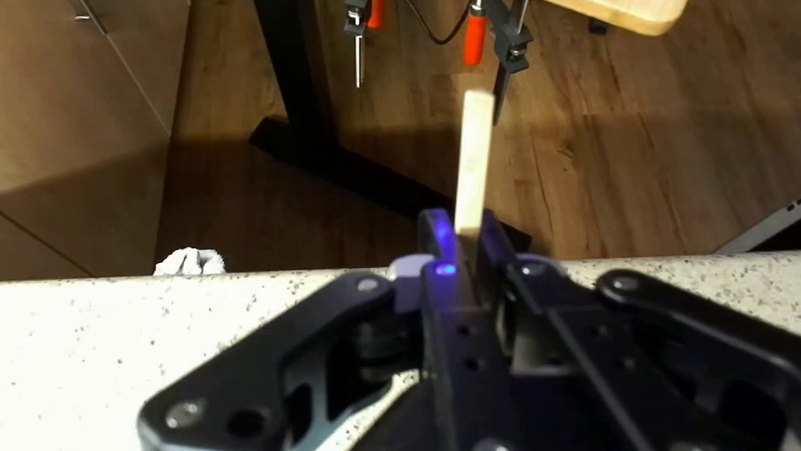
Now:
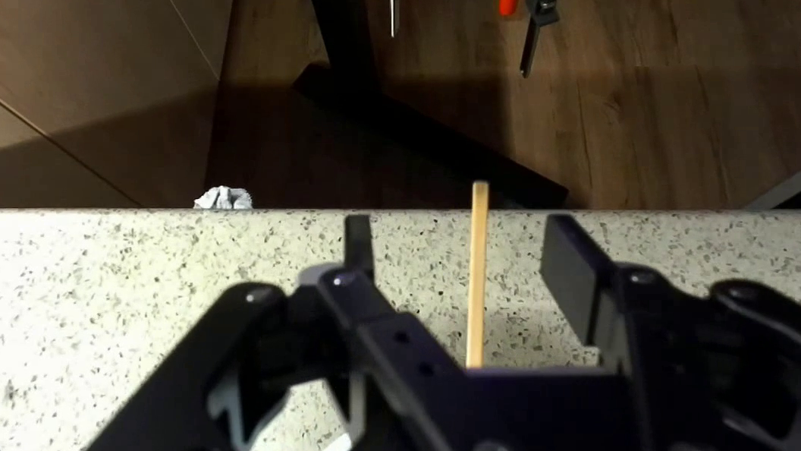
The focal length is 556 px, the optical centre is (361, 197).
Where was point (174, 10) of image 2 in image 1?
[123, 65]
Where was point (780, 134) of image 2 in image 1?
[723, 175]
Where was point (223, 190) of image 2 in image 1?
[191, 253]
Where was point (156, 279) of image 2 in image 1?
[120, 360]
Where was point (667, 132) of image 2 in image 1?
[619, 176]
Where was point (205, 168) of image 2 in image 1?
[156, 229]
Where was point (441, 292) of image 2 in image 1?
hidden
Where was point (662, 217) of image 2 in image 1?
[675, 263]
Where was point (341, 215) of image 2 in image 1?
[333, 276]
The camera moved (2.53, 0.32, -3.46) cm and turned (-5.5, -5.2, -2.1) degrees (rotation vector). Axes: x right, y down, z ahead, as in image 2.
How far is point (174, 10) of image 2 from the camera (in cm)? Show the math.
Match in image 1: (123, 65)
Lens distortion: small
With the camera's turn undone = (123, 65) rotated by (5.5, 5.2, 2.1) degrees = (181, 5)
Disparity in x = 181 − 174 = 7 px, too small to triangulate
Depth ≈ 107.6 cm
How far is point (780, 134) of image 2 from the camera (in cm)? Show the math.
Match in image 1: (723, 175)
Lens distortion: small
With the camera's turn undone = (723, 175) rotated by (5.5, 5.2, 2.1) degrees = (804, 133)
Disparity in x = 804 − 780 = 24 px
Pixels from centre = 804 − 361 = 443 px
Depth = (focal length × move right − pixels from centre × move ahead) / disparity = (556 × 2.53 − 443 × (-3.46)) / 24 = (1406.68 − (-1532.78)) / 24 = 2939.46 / 24 = 122.5 cm
